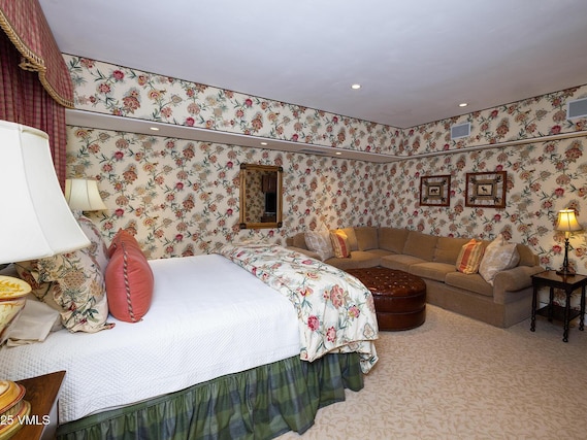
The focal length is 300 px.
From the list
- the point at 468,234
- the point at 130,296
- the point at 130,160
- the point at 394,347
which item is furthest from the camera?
the point at 468,234

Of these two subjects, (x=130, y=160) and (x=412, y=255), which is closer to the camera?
(x=130, y=160)

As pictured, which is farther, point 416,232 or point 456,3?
point 416,232

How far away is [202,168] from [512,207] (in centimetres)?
400

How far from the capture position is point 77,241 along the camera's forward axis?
80 centimetres

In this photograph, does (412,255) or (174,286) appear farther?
(412,255)

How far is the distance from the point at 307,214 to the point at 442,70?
2.69 m

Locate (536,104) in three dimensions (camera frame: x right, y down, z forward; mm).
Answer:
(2792, -1323, 3327)

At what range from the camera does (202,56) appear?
2587mm

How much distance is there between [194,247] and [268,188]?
1.31m

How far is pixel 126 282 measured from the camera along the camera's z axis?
1.60 m

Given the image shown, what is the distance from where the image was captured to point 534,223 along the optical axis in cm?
355

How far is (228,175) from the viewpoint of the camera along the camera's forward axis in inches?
158

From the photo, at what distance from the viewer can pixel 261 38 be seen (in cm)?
225

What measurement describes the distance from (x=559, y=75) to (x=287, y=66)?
2590 mm

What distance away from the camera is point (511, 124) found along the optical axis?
3.56m

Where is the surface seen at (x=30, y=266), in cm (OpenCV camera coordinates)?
(-114, 20, 136)

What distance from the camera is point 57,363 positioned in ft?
4.25

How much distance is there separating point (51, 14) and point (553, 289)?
206 inches

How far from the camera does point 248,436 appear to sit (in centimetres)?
172

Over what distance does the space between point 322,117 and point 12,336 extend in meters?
3.72

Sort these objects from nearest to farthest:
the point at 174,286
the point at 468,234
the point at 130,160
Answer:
the point at 174,286, the point at 130,160, the point at 468,234

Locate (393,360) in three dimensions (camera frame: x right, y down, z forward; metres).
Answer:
(0.87, 1.22, 2.58)
